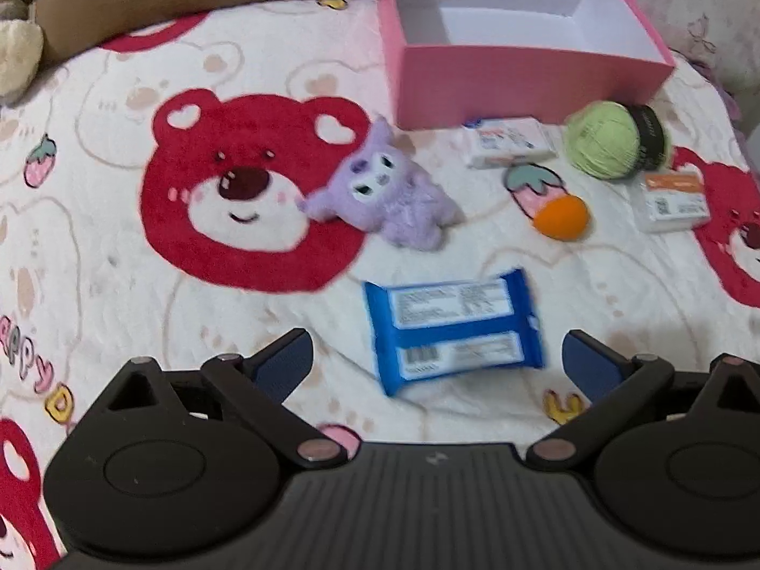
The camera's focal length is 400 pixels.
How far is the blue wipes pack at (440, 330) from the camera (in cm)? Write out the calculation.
Real size ≈ 12.9 cm
Endpoints: (372, 340), (538, 318)
Apparent size = √((538 - 372)² + (340 - 318)²) = 167 px
Distance = focal length × real size / apparent size = 400 × 12.9 / 167 = 30.9 cm
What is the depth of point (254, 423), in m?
0.068
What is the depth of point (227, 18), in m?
0.396
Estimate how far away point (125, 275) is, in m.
0.272
